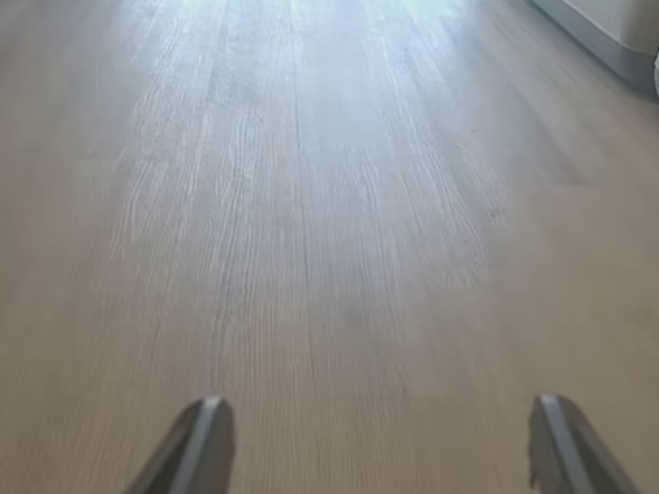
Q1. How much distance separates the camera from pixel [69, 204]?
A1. ~3.8 feet

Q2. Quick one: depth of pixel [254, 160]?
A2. ~4.4 feet

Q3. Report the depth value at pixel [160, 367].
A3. ~2.8 feet

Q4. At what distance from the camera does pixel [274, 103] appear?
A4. ~5.1 feet

